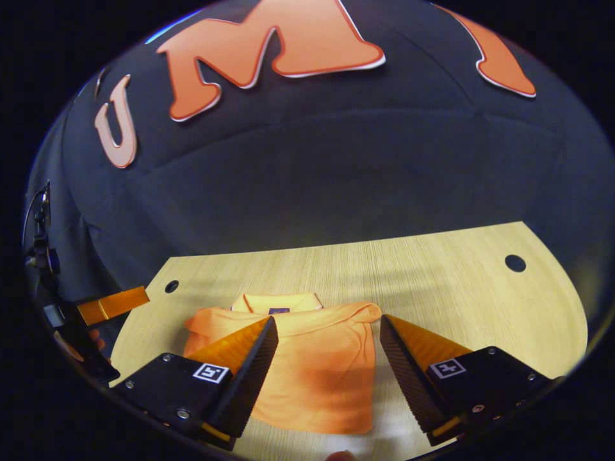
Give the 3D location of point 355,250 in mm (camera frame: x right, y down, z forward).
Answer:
(101, 48, 420)

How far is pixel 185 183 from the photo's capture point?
36.9 cm

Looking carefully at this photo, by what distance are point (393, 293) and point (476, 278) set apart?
0.162 m

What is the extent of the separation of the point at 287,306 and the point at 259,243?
206 millimetres

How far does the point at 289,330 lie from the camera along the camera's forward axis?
27.6cm

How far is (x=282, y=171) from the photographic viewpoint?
0.334 m

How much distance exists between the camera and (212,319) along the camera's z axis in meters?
0.316

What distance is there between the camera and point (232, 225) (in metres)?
0.446

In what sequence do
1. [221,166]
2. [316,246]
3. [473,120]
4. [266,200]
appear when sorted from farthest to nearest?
1. [316,246]
2. [266,200]
3. [221,166]
4. [473,120]

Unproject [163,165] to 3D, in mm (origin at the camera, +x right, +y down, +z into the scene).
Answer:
(-309, -157, 337)

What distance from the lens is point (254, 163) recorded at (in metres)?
0.327

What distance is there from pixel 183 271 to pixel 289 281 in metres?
0.344

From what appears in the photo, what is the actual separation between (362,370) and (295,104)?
1.377ft

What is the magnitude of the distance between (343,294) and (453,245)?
0.258 metres

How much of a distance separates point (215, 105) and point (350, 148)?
0.759 ft

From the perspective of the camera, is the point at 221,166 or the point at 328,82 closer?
the point at 328,82

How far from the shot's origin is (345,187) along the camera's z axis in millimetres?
345

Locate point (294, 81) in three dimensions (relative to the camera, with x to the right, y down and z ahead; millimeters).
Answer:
(-23, -235, 215)

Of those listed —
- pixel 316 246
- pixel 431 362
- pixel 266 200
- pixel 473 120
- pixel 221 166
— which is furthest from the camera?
pixel 316 246

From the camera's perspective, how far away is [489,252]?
29.4cm

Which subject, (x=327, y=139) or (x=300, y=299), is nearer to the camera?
(x=327, y=139)

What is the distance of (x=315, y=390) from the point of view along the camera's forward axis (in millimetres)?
183

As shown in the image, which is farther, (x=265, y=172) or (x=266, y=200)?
(x=266, y=200)
